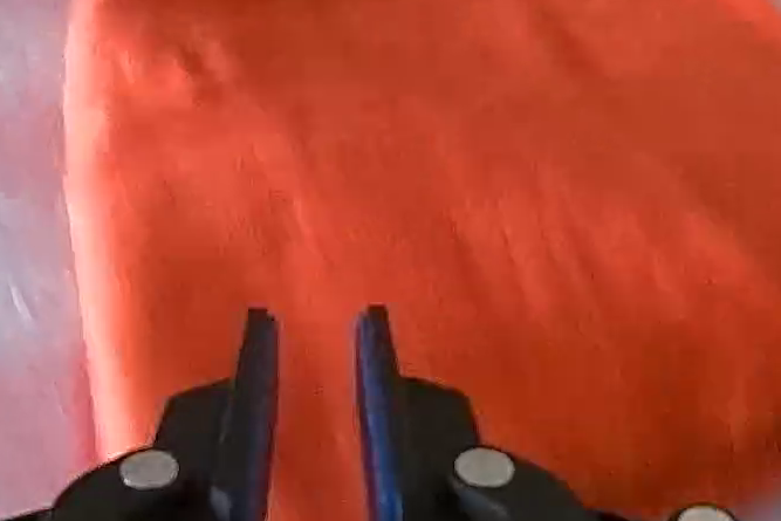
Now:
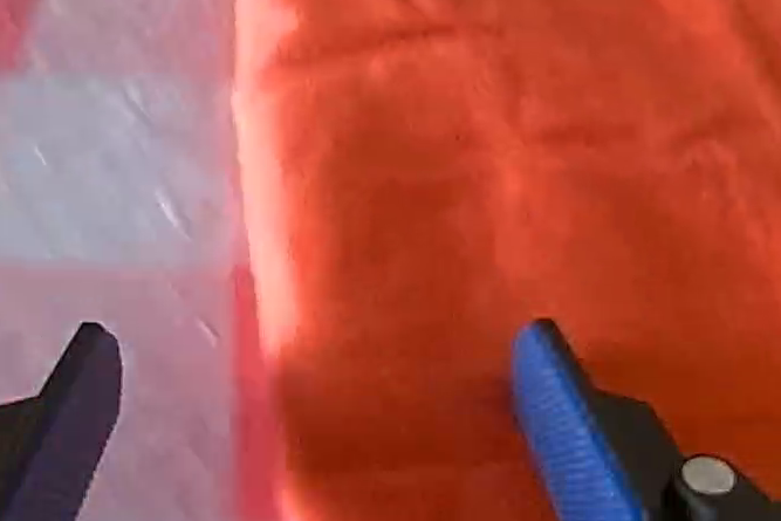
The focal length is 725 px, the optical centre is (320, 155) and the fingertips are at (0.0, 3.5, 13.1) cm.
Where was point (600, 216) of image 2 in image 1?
[414, 239]
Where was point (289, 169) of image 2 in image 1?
[107, 250]
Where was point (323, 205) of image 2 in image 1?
[138, 277]
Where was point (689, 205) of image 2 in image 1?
[507, 213]
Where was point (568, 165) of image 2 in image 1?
[379, 199]
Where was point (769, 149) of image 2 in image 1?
[592, 144]
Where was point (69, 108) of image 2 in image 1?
out of view
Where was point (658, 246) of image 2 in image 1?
[475, 257]
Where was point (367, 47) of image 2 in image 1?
[169, 141]
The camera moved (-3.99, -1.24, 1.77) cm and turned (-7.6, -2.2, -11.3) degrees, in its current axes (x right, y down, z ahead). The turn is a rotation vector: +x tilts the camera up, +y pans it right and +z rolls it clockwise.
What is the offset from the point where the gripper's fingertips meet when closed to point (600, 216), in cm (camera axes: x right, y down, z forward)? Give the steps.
In image 1: (414, 239)
Lens distortion: too large to triangulate
Depth by eye: about 14.7 cm
Right of the camera: about 6.0 cm
Down from the camera: about 1.3 cm
From the fingertips = (right, down, depth) - fingertips = (6.0, 1.3, 14.7) - (0.0, 3.5, 13.1) = (6.0, -2.2, 1.6) cm
Between the fingers? no
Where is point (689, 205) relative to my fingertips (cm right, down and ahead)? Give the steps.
In image 1: (507, 213)
Lens distortion: too large to triangulate
Depth by eye: about 15.3 cm
Right of the camera: about 8.6 cm
Down from the camera: about 1.2 cm
From the fingertips = (right, down, depth) - fingertips = (8.6, 1.2, 15.3) - (0.0, 3.5, 13.1) = (8.6, -2.3, 2.2) cm
Between the fingers? no
